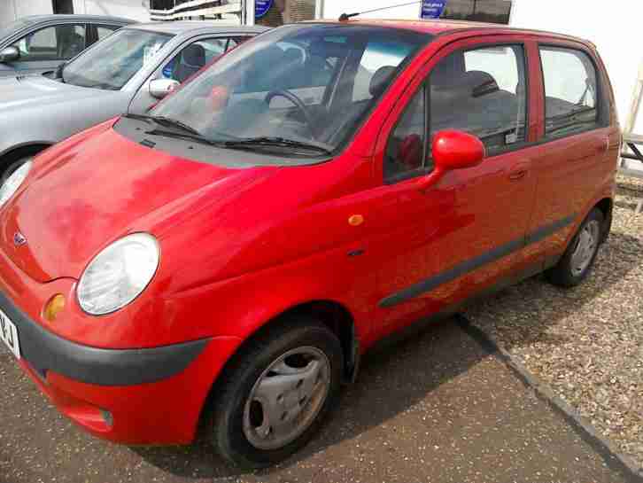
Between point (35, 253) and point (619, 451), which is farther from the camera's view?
point (619, 451)

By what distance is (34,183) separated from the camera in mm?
2365

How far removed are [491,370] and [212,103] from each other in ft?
6.67

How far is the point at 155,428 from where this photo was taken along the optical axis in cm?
186

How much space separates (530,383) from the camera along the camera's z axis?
291cm

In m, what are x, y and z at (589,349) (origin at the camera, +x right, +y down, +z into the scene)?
(1.62, 0.65, 3.32)

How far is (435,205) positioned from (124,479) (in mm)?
1693

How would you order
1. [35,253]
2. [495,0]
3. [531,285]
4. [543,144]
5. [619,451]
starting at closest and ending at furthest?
[35,253] → [619,451] → [543,144] → [531,285] → [495,0]

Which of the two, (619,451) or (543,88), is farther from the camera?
(543,88)

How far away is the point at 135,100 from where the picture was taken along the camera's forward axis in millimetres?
4555

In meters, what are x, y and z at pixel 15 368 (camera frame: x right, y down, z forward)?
(-1.49, 0.62, 2.68)

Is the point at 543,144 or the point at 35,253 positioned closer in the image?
the point at 35,253

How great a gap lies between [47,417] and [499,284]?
7.94 ft

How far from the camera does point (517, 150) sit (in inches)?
114

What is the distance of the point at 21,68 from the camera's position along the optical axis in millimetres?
6223

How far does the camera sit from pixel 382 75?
241 cm

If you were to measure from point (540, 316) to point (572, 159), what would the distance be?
1055mm

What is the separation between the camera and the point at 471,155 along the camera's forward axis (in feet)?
7.33

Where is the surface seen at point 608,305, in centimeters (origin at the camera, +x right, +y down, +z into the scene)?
(203, 45, 390)

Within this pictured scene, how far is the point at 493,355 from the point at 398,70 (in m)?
1.72

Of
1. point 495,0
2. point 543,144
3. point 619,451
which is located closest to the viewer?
point 619,451

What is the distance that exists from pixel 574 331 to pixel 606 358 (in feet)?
0.96

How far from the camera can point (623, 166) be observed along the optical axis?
6.98 m
